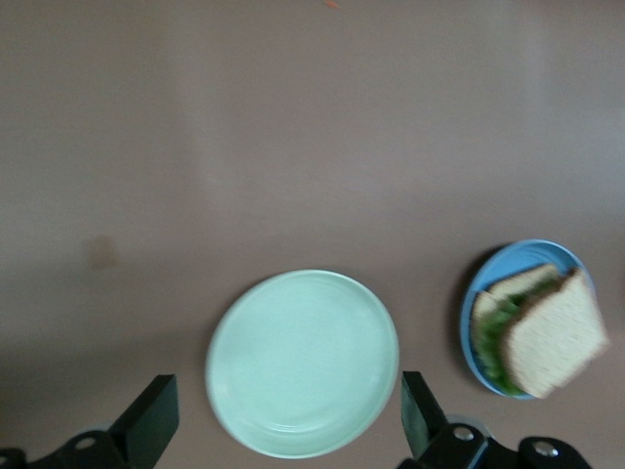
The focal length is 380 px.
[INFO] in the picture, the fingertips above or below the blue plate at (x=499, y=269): below
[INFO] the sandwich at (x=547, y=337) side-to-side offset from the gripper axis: right: 28.3 cm
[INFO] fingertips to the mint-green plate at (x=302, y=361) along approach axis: 23.6 cm
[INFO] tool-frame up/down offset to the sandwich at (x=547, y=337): down: 7.9 cm
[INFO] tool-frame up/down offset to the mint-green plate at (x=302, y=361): down: 9.1 cm
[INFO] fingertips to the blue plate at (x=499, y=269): 38.5 cm
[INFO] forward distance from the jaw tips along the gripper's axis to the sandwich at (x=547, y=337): 27.3 cm
